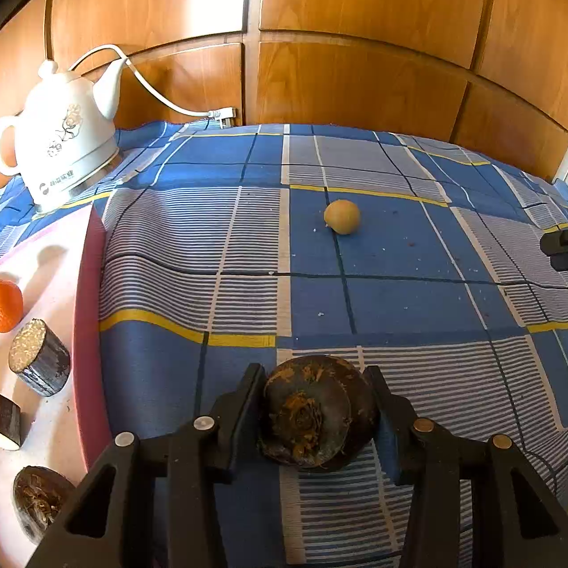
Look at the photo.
- Trimming the picture strip by strip from its bottom, does the small yellow-brown round fruit at (342, 217) survive longer than the dark round fruit at (319, 417)?
Options: no | yes
- yes
- Towing the dark round fruit at (319, 417) and the small yellow-brown round fruit at (342, 217) away from the lens together, is the dark round fruit at (319, 417) the trailing one?
Options: yes | no
- yes
- If the camera panned left, would the pink-rimmed white tray at (87, 301)'s distance from the centre of the view grow?
Options: yes | no
- no
